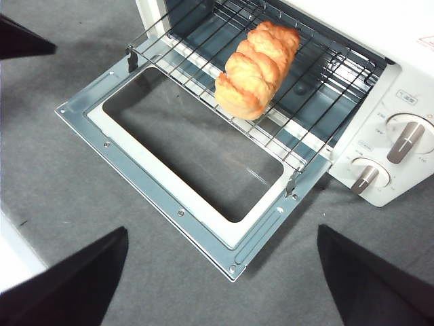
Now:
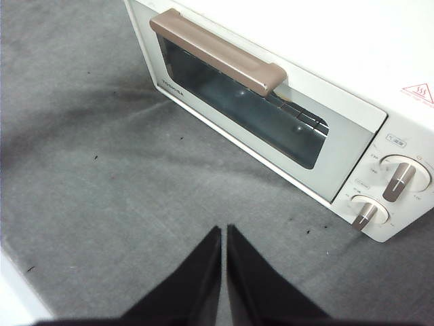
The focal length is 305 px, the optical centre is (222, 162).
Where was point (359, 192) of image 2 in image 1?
[361, 154]
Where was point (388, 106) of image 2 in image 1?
[402, 58]
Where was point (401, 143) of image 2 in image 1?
[411, 100]
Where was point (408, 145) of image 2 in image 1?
[419, 102]
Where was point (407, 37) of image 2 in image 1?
out of view
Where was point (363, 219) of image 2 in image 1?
[364, 182]
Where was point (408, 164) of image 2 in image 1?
[417, 123]
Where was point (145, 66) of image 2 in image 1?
[139, 17]
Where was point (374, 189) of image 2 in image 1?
[377, 151]
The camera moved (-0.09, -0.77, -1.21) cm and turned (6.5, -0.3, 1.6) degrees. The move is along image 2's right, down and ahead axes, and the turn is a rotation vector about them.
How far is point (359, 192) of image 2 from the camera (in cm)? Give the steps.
In image 1: (361, 154)
Lens distortion: small
Corrected for the turn = (361, 154) rotated by (-6.5, 0.3, -1.6) degrees = (364, 185)
Disparity in y = 185 - 192 = -7 px, too small to triangulate
Estimated depth ~ 29.2 cm
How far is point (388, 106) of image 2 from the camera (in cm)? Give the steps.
In image 1: (402, 58)
Lens distortion: small
Corrected for the turn = (402, 58) rotated by (-6.5, 0.3, -1.6) degrees = (396, 90)
Disparity in y = 90 - 106 = -16 px
Pixels from centre = 90 - 162 = -72 px
Depth = (focal length * move down - pixels from centre * move ahead) / disparity = (305 * (-0.77) - (-72) * (-1.21)) / (-16) = (-234.85 - 87.12) / (-16) = -321.97 / (-16) = 20.1 cm
